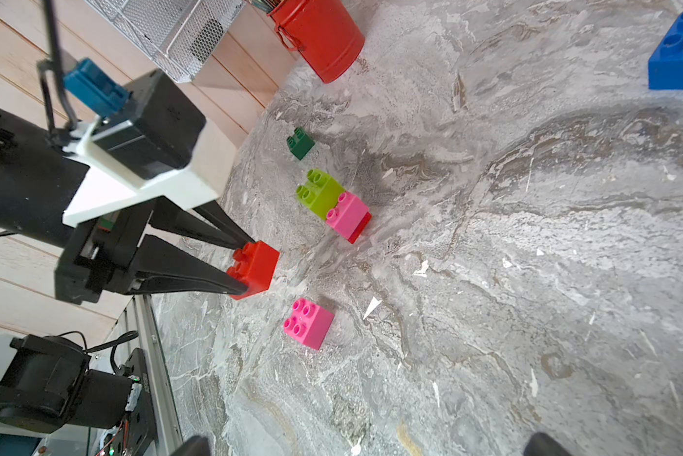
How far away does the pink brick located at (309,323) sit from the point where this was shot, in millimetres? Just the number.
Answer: 277
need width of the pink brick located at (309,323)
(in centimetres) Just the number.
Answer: 3.4
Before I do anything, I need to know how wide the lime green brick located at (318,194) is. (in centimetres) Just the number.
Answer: 3.3
